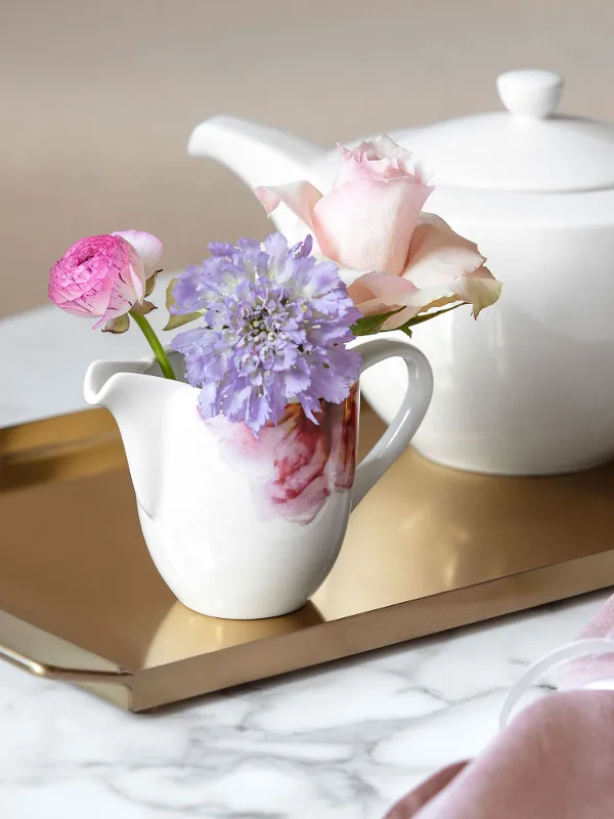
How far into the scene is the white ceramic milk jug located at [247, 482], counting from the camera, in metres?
0.625
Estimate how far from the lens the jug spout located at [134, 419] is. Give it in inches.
25.0
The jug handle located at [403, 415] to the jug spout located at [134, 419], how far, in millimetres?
103
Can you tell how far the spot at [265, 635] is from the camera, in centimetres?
64.5
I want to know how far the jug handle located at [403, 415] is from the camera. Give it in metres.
0.691
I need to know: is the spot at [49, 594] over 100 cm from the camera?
no
